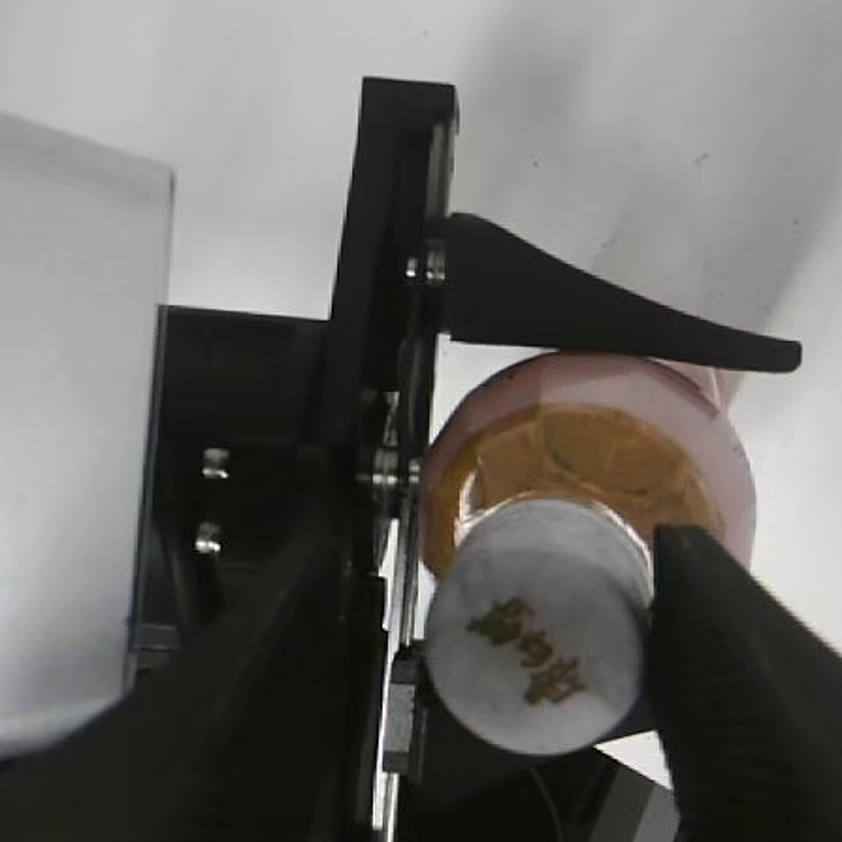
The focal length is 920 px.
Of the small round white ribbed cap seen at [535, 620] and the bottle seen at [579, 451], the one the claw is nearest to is the small round white ribbed cap.
